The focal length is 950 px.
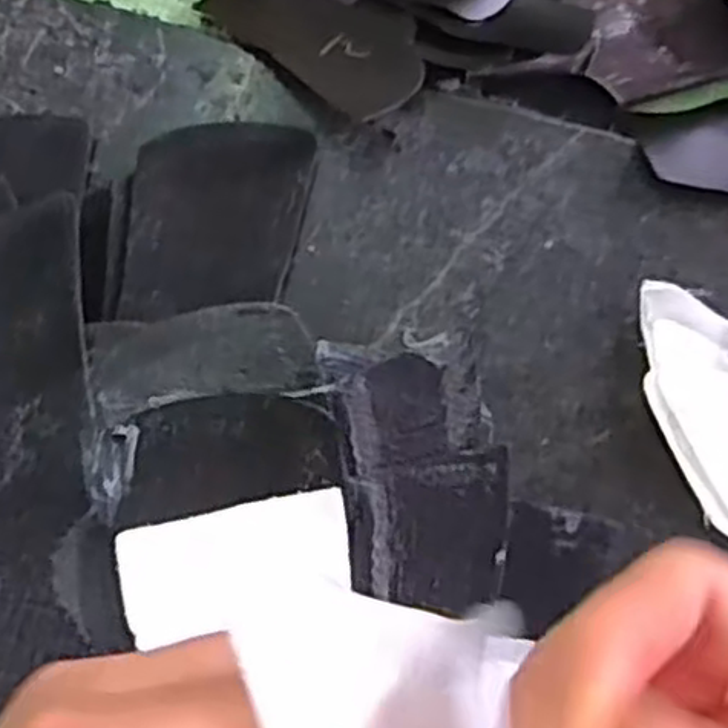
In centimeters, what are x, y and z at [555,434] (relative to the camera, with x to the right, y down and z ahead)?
(6.9, 2.4, 35.6)

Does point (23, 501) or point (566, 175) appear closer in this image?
point (23, 501)

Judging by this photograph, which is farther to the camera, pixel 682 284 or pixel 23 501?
pixel 682 284

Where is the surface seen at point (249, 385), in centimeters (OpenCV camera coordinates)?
(-3.9, 0.6, 32.0)

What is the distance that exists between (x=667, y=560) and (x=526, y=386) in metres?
0.169

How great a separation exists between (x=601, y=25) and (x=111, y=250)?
0.222 m

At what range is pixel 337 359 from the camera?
0.339m

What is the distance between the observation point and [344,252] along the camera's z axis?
35.8cm

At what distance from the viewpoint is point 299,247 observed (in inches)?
13.92

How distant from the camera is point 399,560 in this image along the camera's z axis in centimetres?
31.8

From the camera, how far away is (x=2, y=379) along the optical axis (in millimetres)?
325

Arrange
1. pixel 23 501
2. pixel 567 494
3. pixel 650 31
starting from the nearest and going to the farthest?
pixel 23 501
pixel 567 494
pixel 650 31

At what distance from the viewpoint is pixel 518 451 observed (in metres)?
0.355

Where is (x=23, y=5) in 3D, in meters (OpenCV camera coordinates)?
(-0.137, -0.144, 0.361)

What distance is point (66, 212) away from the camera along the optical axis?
339 millimetres

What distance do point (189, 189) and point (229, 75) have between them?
54 mm

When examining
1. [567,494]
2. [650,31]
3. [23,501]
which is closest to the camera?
[23,501]

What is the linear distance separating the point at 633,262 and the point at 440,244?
74 millimetres

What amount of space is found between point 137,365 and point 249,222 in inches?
2.71

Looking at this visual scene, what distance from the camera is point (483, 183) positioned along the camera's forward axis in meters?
0.367

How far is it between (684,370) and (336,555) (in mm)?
144

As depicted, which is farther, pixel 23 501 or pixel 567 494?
pixel 567 494

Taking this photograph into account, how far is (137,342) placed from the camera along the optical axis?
0.320 m
